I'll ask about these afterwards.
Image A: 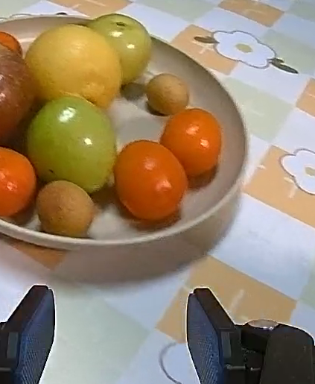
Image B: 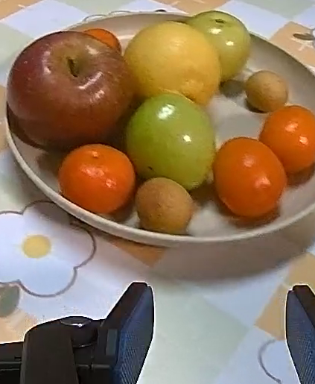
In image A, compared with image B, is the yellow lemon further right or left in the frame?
left
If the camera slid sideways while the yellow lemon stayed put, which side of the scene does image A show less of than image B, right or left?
left
